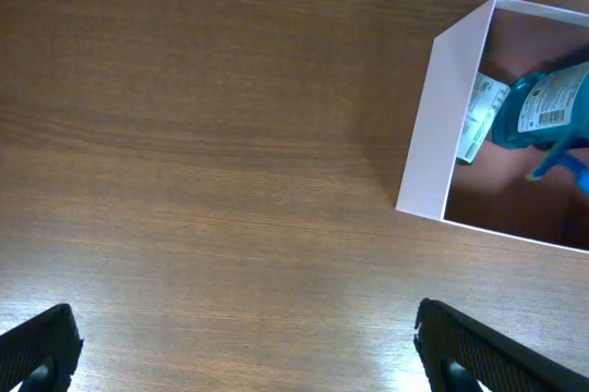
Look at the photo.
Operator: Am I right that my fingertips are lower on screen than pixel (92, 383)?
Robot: no
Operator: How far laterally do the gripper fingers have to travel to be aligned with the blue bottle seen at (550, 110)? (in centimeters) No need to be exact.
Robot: right 26
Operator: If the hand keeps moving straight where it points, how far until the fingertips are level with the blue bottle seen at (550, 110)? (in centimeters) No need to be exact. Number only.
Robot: 24
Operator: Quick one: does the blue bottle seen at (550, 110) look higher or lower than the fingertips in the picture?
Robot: higher
